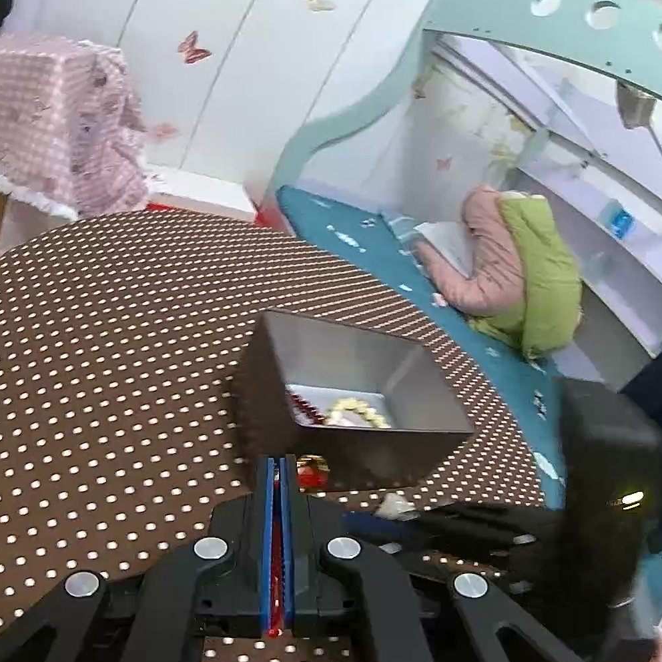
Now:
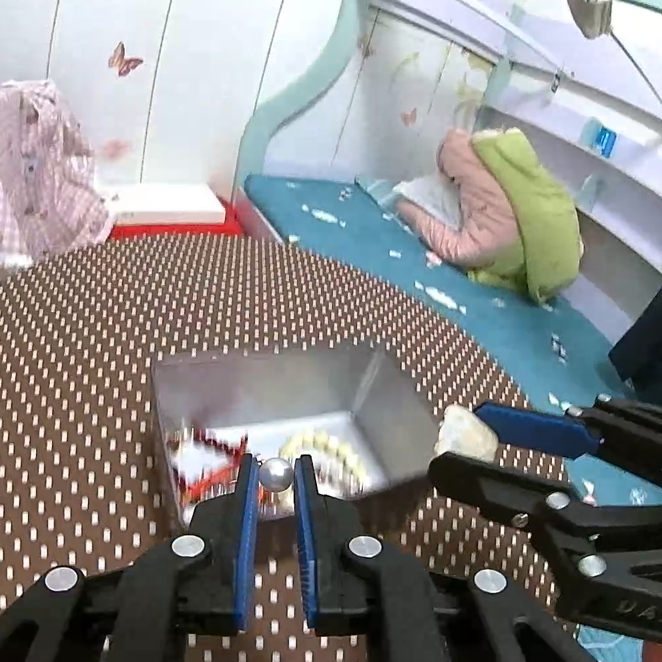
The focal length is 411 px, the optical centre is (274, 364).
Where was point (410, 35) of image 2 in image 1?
[461, 87]
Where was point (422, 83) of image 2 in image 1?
[462, 134]
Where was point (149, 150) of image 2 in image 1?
[195, 139]
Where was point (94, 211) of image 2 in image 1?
[134, 184]
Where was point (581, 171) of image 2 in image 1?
[593, 246]
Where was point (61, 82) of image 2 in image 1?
[128, 55]
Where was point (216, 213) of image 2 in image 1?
[247, 213]
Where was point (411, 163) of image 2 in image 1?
[436, 207]
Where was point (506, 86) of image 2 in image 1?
[540, 153]
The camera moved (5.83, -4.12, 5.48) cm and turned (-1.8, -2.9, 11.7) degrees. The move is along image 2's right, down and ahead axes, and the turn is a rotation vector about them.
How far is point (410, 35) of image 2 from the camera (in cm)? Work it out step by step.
In image 1: (461, 87)
Lens distortion: too large to triangulate
Depth ≈ 123.1 cm
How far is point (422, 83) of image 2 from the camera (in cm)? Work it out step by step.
In image 1: (462, 134)
Lens distortion: too large to triangulate
Depth ≈ 140.7 cm
